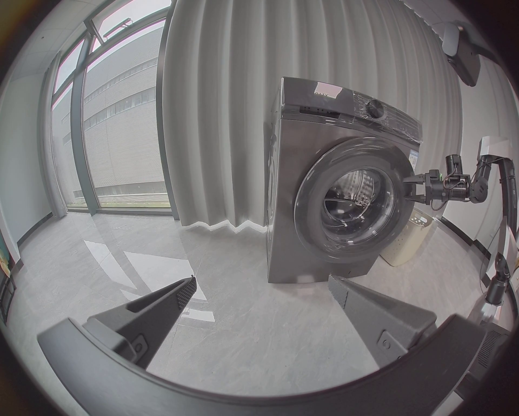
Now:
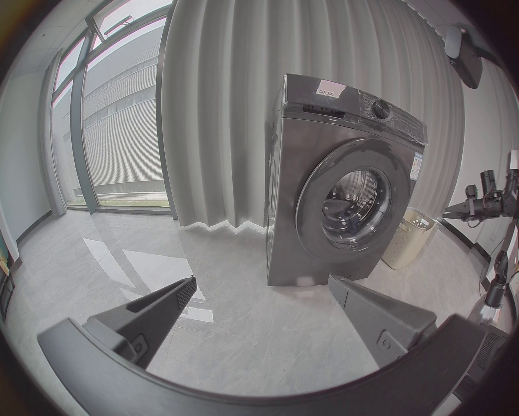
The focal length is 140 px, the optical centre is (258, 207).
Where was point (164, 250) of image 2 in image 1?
[165, 249]
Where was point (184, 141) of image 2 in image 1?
[184, 142]
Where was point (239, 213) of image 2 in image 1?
[239, 212]
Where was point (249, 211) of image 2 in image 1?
[249, 211]
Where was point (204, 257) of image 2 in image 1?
[205, 256]
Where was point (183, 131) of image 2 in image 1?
[184, 132]
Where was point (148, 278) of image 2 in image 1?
[149, 278]
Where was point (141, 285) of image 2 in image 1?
[142, 285]
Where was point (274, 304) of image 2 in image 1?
[274, 301]
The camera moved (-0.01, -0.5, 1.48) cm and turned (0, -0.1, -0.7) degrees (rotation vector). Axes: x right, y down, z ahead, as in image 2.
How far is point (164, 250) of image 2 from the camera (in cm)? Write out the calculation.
Same point in image 1: (165, 249)
Lens distortion: too large to triangulate
Estimated depth ≈ 83.5 cm
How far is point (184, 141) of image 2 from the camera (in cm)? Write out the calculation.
Same point in image 1: (184, 142)
Lens distortion: too large to triangulate
Estimated depth ≈ 81.9 cm
